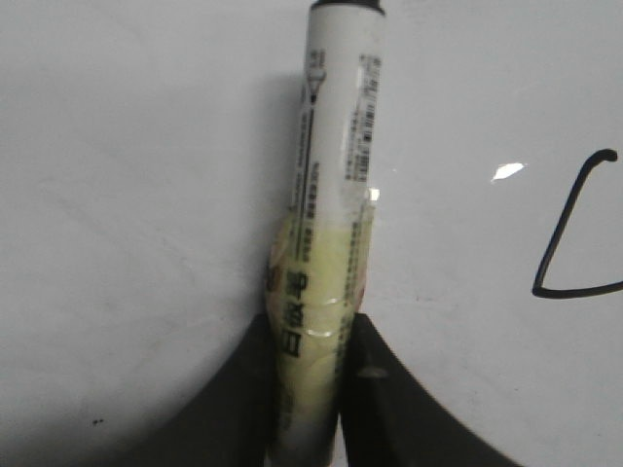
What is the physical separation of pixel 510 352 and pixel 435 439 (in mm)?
86

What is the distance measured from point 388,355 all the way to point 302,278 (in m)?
0.023

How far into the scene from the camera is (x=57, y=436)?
126mm

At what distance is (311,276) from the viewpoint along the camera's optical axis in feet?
0.324

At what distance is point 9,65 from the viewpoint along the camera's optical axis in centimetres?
11.5

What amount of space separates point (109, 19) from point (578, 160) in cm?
13.2

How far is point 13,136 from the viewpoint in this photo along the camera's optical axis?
0.117 m

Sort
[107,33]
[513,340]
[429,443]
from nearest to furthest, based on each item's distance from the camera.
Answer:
[429,443], [107,33], [513,340]

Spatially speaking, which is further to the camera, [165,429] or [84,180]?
[84,180]

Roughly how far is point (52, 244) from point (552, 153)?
0.137 metres

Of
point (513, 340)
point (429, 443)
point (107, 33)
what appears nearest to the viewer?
point (429, 443)

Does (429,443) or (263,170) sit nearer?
(429,443)

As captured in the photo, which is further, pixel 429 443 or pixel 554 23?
pixel 554 23

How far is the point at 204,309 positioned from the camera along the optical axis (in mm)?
129

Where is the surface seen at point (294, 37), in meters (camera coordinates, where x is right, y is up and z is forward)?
(-0.005, 0.046, 0.125)

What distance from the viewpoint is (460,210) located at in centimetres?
13.7

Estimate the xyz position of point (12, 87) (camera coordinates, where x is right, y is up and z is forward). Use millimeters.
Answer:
(-71, 30, 115)

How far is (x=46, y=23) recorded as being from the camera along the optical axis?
115 millimetres

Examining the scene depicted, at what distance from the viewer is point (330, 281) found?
9.9 centimetres

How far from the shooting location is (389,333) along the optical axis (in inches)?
5.43

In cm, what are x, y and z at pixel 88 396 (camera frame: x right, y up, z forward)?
(-5.9, -4.8, 12.7)

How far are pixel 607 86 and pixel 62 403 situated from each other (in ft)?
0.567

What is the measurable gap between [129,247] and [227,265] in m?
0.025
